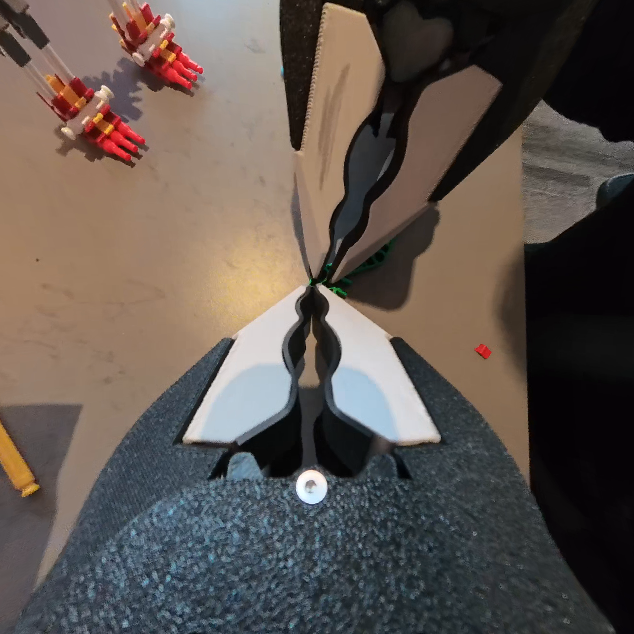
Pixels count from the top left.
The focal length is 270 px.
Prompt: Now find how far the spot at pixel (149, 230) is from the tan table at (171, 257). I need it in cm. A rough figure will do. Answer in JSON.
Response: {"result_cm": 2}

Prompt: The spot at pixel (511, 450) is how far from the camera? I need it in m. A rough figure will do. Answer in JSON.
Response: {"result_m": 0.17}

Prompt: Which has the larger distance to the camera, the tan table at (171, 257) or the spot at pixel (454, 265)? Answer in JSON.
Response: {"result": "spot at pixel (454, 265)"}

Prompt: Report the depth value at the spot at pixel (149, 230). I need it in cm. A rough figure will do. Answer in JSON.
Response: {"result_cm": 15}

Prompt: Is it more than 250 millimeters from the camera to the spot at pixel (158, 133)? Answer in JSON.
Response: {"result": false}

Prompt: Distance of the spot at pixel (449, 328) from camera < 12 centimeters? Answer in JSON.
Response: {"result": false}

